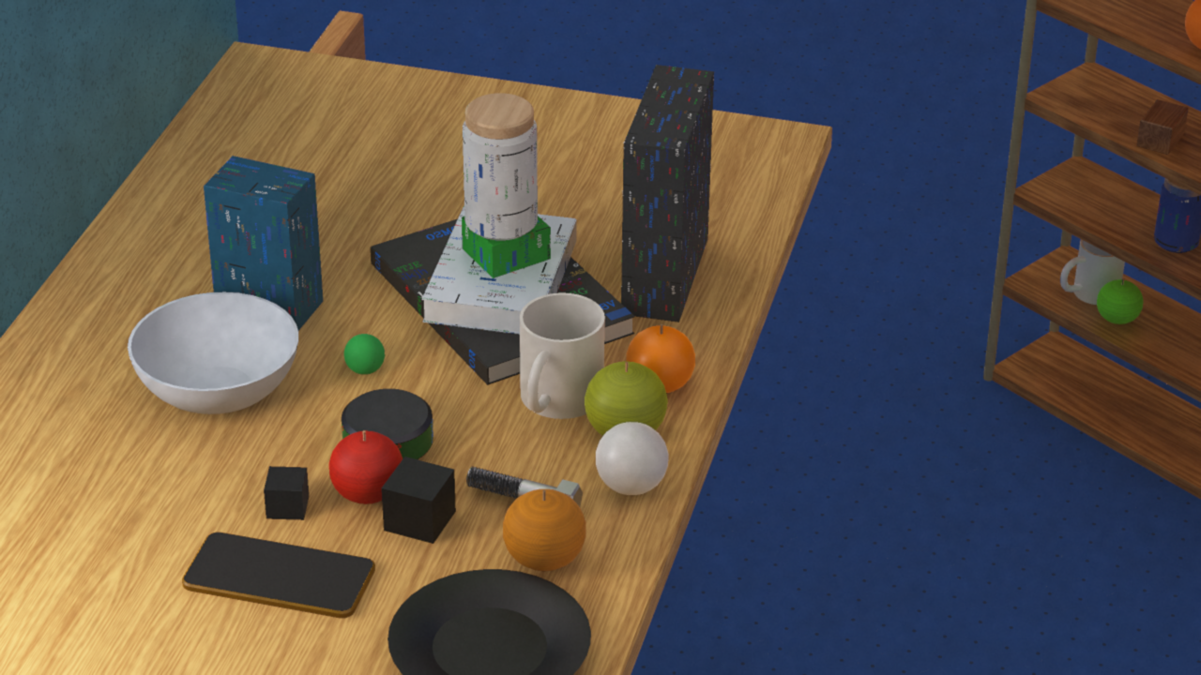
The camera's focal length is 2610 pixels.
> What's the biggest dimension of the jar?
Approx. 14cm.
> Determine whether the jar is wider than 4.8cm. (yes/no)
Yes.
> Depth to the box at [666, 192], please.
Approx. 253cm.
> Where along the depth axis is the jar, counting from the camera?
Approx. 251cm.
